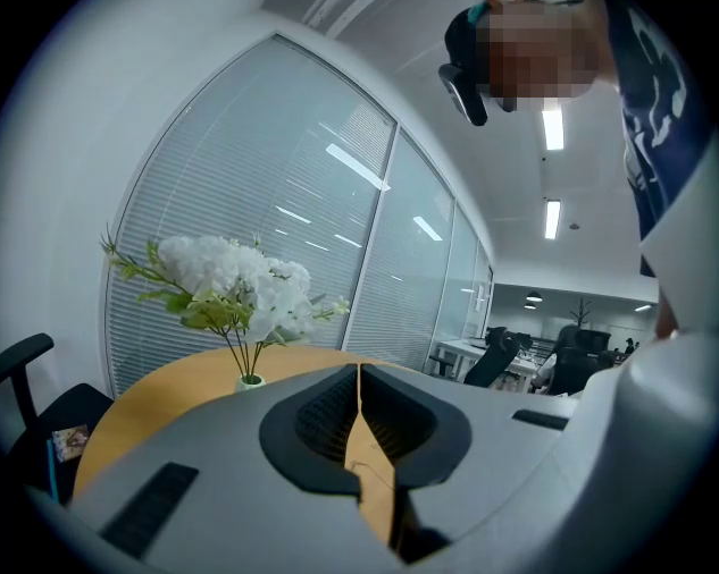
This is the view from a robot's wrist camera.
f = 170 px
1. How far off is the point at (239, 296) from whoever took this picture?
about 12 cm
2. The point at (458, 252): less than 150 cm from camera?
no
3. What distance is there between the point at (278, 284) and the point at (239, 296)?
about 4 cm
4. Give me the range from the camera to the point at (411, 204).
about 120 cm
